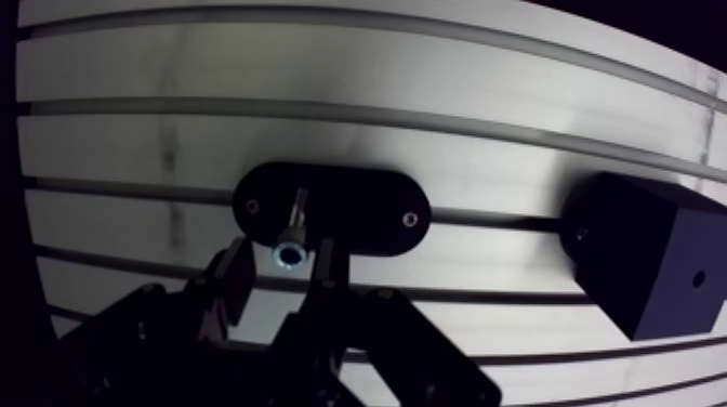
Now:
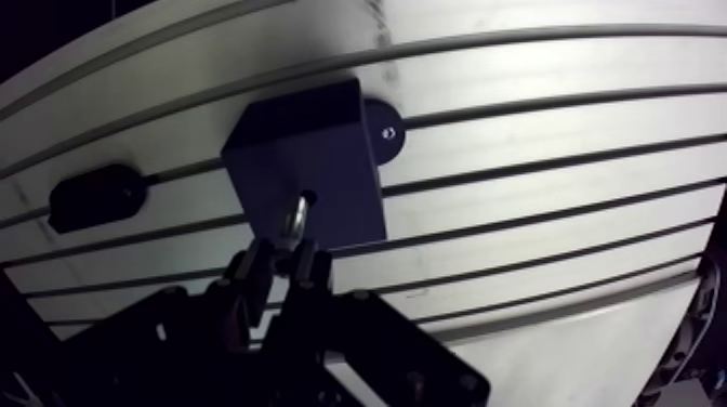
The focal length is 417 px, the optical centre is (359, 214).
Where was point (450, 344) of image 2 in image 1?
out of view
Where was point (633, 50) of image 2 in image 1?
out of view
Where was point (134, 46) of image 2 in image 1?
[515, 42]
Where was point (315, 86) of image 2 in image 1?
[655, 178]
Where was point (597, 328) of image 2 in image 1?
out of view
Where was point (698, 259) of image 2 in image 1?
out of view
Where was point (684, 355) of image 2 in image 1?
out of view
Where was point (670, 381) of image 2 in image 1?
out of view
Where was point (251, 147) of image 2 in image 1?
[697, 213]
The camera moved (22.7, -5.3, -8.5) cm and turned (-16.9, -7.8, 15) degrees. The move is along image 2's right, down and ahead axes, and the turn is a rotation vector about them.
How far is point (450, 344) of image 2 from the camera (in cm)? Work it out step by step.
Same point in image 1: out of view, so can't triangulate
Depth by eye ≈ 39.3 cm
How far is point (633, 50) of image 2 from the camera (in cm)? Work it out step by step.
Same point in image 1: out of view, so can't triangulate
Depth by eye ≈ 23.1 cm
